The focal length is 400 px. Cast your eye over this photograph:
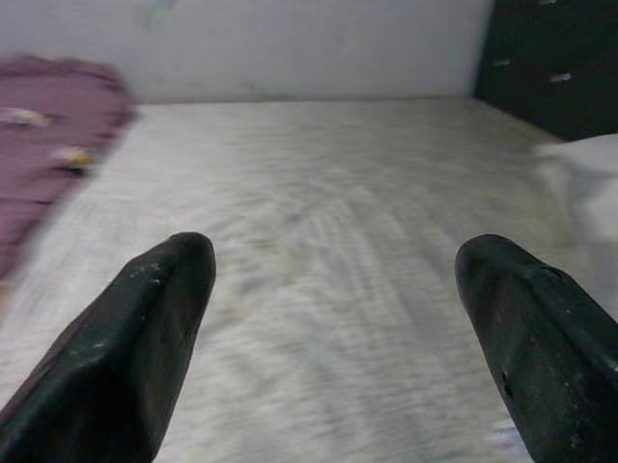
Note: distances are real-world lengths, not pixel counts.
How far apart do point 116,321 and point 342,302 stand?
475mm

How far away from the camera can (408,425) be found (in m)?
0.38

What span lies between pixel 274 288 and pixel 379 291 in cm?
14.5

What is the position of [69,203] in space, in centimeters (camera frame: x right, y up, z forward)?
(-45.5, 5.5, 73.6)

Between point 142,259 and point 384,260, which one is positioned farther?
point 384,260

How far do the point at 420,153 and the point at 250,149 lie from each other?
16.61 inches

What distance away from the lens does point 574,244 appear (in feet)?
2.14

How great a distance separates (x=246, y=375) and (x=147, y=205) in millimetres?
437

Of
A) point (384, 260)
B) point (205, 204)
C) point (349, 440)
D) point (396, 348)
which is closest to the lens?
point (349, 440)

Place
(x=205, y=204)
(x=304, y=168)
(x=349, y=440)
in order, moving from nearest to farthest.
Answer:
(x=349, y=440)
(x=205, y=204)
(x=304, y=168)

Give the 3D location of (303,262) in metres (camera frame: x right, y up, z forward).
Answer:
(-0.012, -0.046, 0.596)

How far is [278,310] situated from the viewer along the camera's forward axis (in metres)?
0.51

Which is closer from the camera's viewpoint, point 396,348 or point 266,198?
point 396,348

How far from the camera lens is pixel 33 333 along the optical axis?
473 mm

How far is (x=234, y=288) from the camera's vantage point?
545 mm

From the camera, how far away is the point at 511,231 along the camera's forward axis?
68.6cm

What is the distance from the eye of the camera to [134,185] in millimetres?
799

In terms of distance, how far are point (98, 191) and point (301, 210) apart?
0.41m

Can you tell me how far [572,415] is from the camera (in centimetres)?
6.1

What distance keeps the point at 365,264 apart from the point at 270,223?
191 millimetres

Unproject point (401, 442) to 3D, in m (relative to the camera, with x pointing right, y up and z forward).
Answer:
(0.084, -0.197, 0.368)

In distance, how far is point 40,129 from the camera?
0.96 m

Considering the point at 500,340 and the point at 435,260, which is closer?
the point at 500,340
